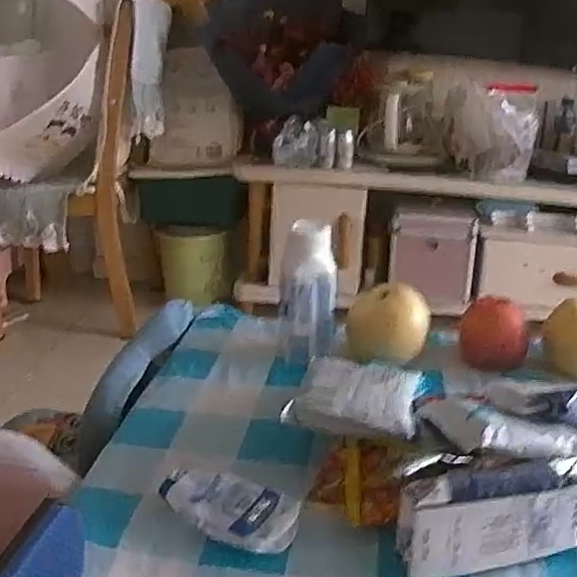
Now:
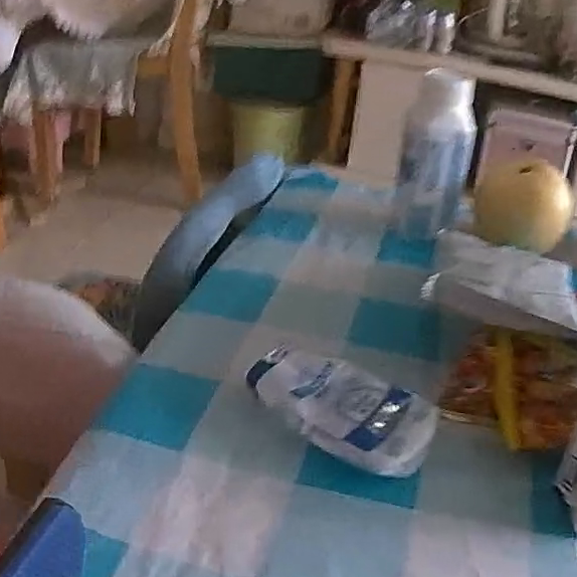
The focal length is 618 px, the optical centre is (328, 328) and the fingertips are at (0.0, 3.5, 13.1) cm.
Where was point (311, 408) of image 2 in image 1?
[204, 509]
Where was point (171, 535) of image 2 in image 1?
out of view
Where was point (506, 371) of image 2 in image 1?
[354, 467]
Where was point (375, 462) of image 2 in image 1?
[251, 544]
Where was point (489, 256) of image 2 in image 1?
[338, 380]
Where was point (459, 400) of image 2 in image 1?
[321, 493]
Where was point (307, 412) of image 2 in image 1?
[201, 512]
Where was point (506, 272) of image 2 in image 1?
[349, 393]
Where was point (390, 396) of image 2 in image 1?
[263, 495]
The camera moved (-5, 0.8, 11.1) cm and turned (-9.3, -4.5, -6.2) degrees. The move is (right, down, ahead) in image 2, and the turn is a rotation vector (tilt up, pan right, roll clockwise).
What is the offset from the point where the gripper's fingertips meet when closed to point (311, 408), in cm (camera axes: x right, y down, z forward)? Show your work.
Match in image 1: (204, 509)
Lens distortion: too large to triangulate
Depth ≈ 29.4 cm
Right of the camera = (x - centre x) × depth / focal length = (311 - 328) × 29.4 / 618 = -0.8 cm
Down from the camera = (y - centre y) × depth / focal length = (408 - 328) × 29.4 / 618 = 3.8 cm
Offset = (right, down, depth) - fingertips = (-0.8, 3.8, 29.4) - (0.0, 3.5, 13.1) = (-0.8, 0.3, 16.3) cm
Would closing now pinch that exact spot? no
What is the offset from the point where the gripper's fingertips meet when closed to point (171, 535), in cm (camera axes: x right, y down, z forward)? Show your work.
Match in image 1: out of view, so can't triangulate
Depth ≈ 24.7 cm
Right of the camera ≈ -6.7 cm
Down from the camera ≈ 8.8 cm
Offset = (right, down, depth) - fingertips = (-6.7, 8.8, 24.7) - (0.0, 3.5, 13.1) = (-6.7, 5.3, 11.6) cm
Would closing now pinch that exact spot? no
